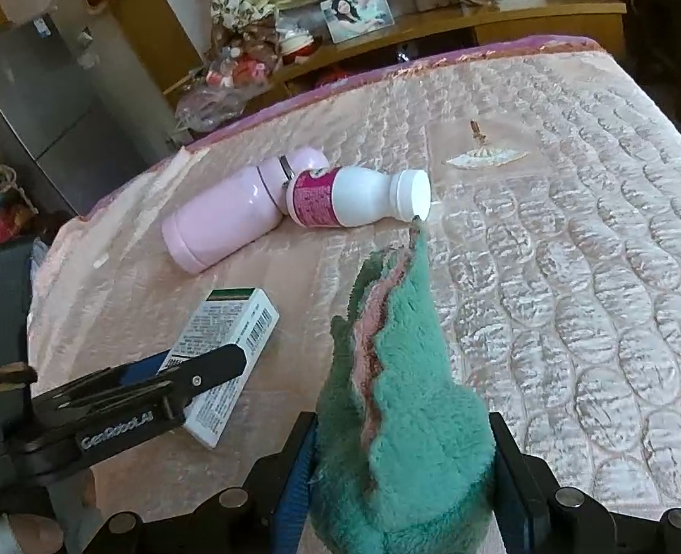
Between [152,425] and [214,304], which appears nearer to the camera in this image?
[152,425]

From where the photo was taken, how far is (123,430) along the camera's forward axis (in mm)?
131

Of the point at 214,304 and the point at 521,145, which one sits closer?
the point at 214,304

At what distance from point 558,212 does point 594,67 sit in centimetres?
32.6

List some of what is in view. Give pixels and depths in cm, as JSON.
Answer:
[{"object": "green plush cloth", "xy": [403, 382], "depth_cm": 9.5}, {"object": "pink quilted bed", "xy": [643, 318], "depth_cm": 15.7}, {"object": "small wrapper scrap", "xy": [485, 157], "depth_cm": 31.4}, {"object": "white bottle", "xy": [352, 198], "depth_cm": 28.5}, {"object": "pink flask", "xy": [226, 217], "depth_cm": 34.0}]

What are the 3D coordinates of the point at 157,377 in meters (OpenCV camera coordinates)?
(-0.087, 0.044, 0.164)

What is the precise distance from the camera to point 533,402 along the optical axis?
15.9 cm

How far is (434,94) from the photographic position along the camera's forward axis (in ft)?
1.520

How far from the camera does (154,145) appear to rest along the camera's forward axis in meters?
2.112

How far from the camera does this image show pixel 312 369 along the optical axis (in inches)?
9.18

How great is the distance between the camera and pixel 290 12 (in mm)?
1355

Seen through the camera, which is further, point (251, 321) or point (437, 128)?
point (437, 128)

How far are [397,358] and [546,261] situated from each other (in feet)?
0.515

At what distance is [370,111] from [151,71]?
187.7cm

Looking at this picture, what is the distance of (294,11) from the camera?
135.2cm

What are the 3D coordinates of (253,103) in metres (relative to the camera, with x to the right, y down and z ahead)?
(-0.362, -0.695, 1.432)

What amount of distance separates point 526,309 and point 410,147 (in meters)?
0.239

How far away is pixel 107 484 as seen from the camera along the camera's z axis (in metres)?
0.248
